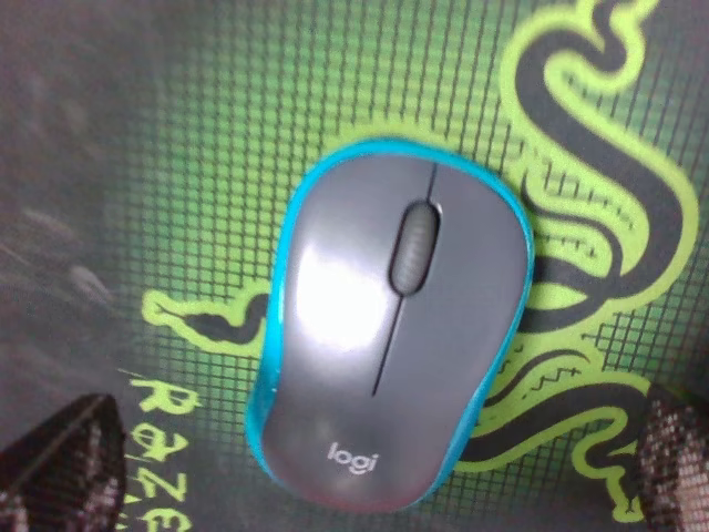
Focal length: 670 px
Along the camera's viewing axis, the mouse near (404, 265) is 145mm out.
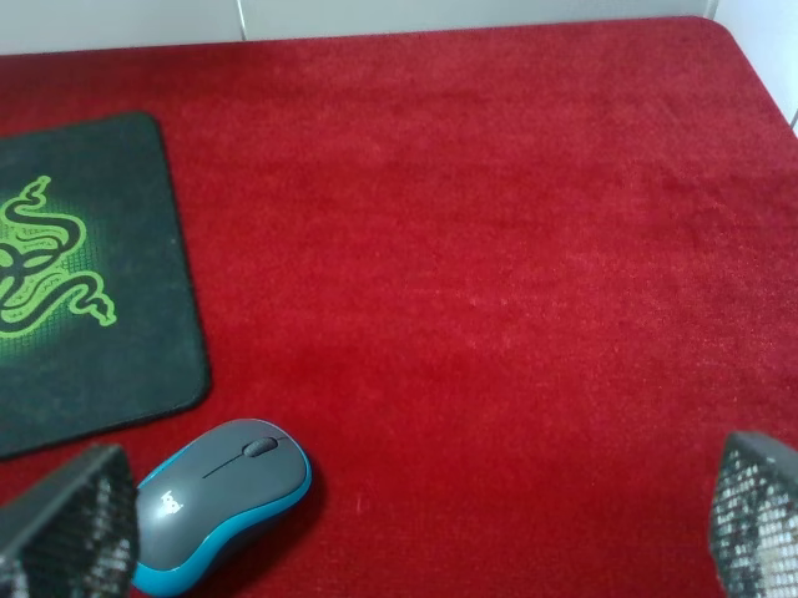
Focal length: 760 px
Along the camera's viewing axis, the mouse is 351mm out.
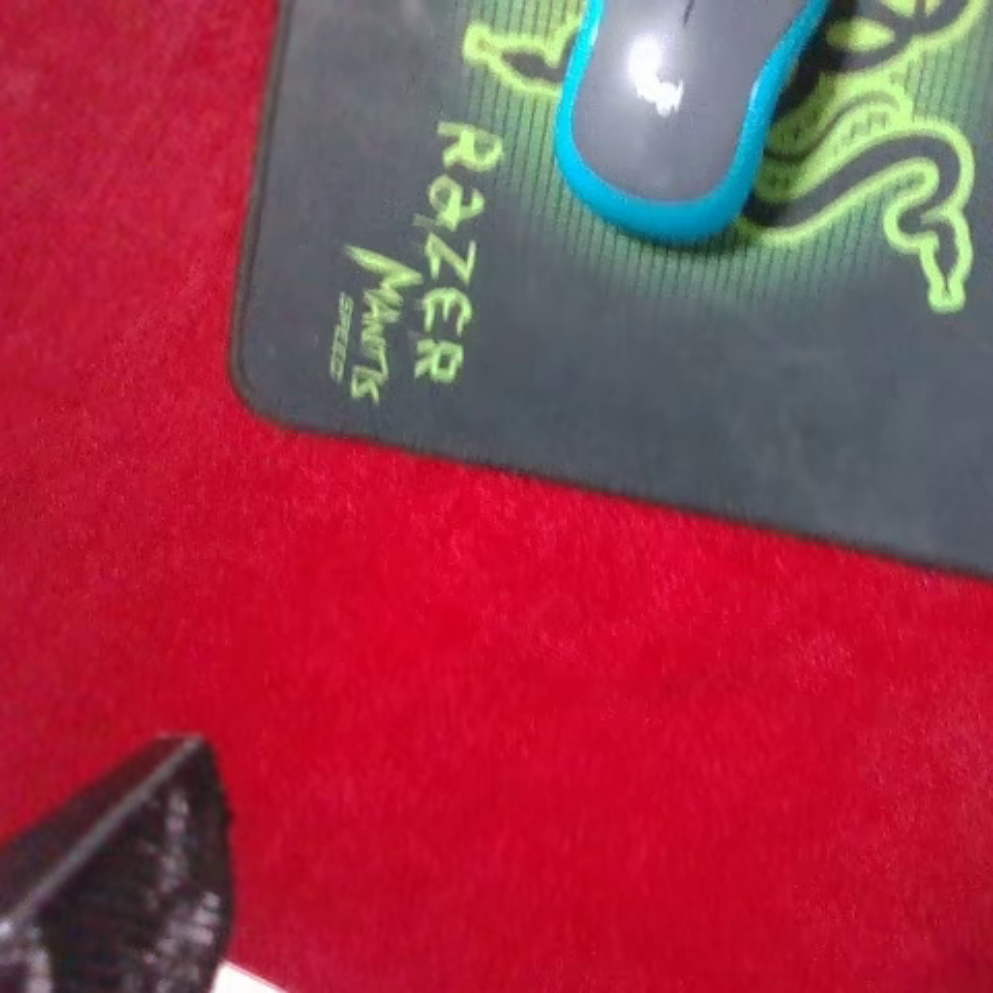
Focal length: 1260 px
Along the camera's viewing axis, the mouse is 312mm out.
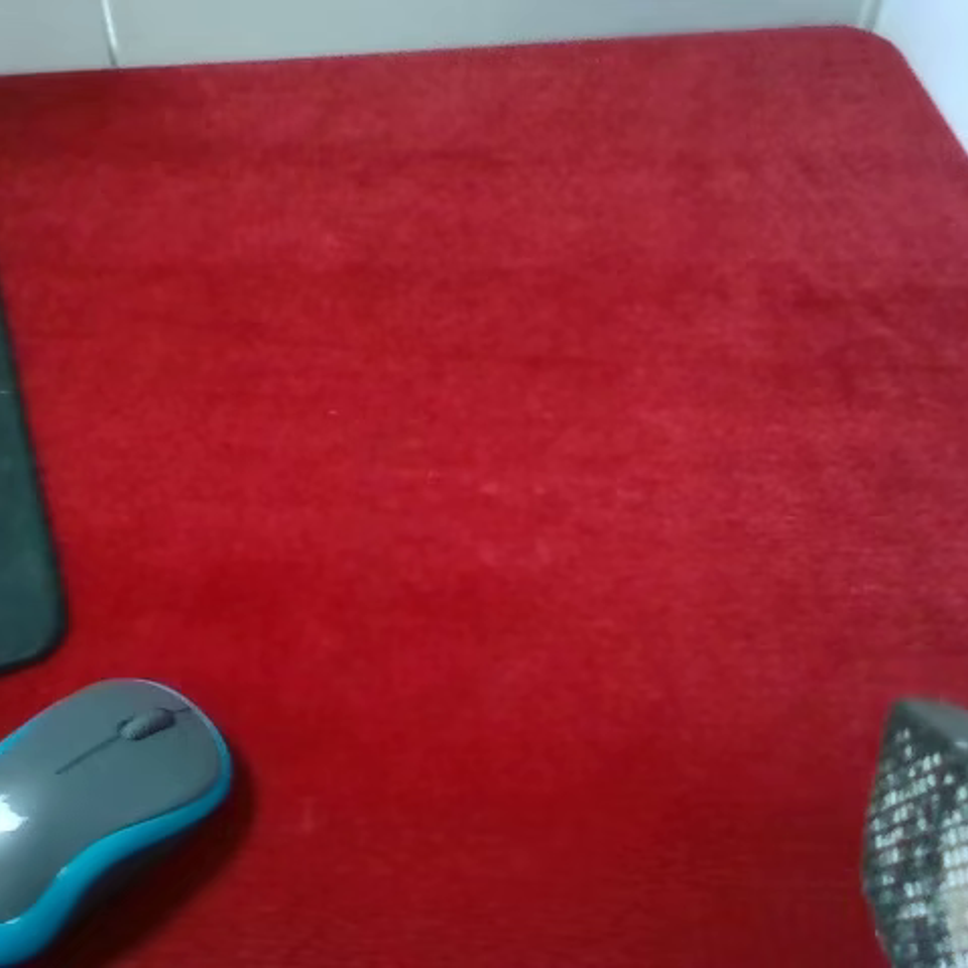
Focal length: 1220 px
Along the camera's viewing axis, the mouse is 352mm out.
